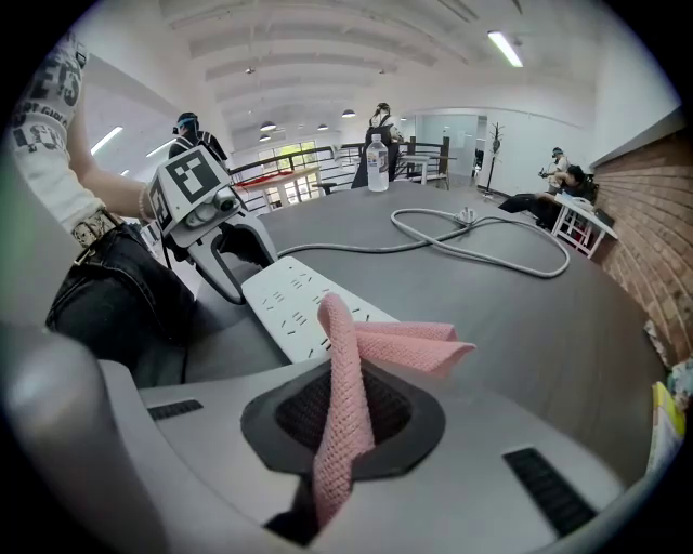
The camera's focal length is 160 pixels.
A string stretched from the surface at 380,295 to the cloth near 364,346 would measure 9.0 centimetres.
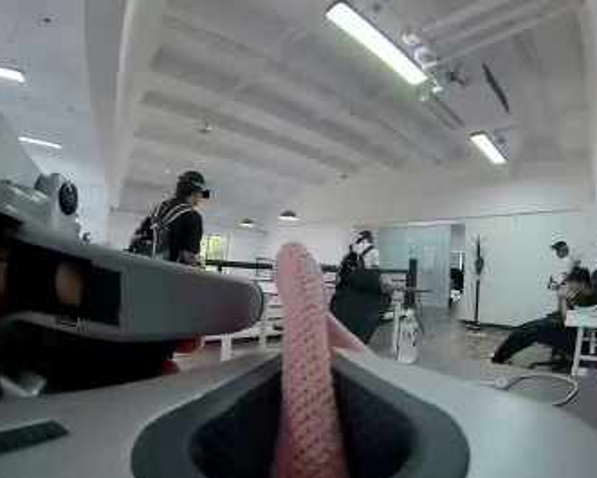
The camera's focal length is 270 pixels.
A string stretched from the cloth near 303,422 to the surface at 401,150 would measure 612.0 centimetres.
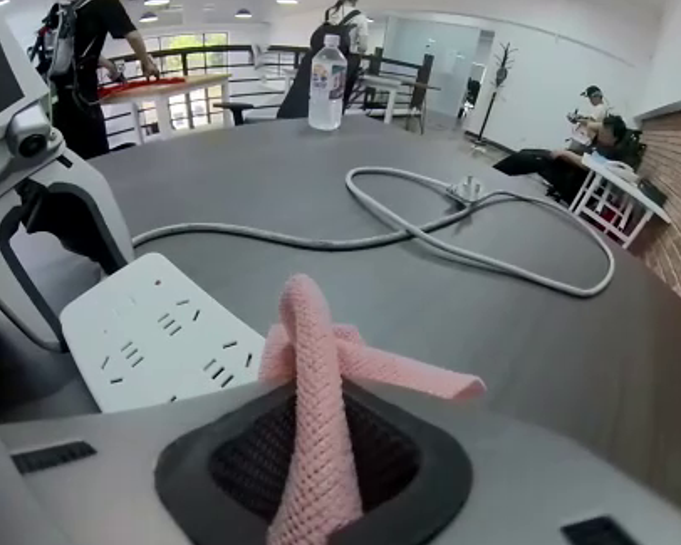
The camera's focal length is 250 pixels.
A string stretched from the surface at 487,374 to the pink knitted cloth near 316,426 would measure 14.0 centimetres.
